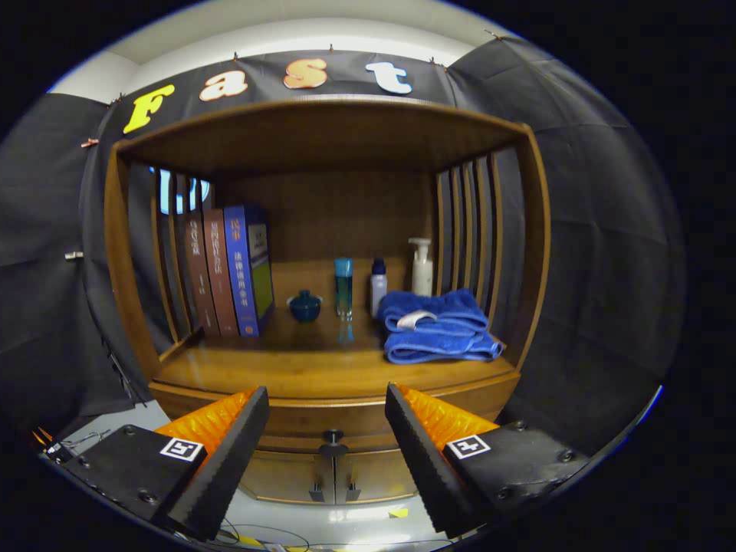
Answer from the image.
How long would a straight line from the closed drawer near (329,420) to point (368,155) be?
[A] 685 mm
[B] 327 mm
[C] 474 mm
[C]
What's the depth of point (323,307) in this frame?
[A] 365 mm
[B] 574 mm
[B]
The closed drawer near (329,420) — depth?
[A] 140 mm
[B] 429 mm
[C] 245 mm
[C]
